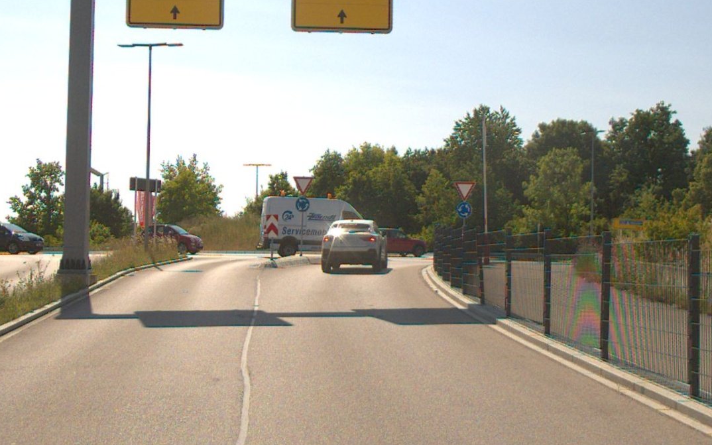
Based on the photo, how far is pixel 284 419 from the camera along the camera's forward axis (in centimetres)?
850

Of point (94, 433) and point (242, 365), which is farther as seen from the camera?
point (242, 365)

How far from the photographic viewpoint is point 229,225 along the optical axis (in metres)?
69.8

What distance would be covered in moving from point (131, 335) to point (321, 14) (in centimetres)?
1248

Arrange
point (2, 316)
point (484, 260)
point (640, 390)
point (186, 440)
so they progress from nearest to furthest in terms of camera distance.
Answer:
point (186, 440), point (640, 390), point (2, 316), point (484, 260)

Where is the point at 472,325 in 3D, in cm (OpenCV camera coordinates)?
(173, 146, 1614)

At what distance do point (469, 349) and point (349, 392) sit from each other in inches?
145

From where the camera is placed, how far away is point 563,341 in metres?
13.6

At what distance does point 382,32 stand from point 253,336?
41.1ft

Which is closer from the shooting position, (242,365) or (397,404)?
(397,404)

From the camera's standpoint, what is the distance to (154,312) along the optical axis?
18.8m

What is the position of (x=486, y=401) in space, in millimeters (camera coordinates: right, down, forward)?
(1142, 1495, 9471)

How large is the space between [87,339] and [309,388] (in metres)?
5.43

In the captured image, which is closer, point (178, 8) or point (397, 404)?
point (397, 404)

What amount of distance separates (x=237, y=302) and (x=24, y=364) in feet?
29.3

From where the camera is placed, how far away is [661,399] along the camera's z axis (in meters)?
9.75

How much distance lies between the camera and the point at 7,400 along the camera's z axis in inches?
374

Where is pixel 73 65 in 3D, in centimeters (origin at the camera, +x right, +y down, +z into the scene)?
(-671, -356, 2509)

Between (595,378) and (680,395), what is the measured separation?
155 cm

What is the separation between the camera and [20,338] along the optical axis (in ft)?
47.8

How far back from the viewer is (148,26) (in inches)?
987

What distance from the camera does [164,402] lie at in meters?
9.35

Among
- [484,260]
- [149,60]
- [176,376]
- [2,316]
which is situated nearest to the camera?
[176,376]
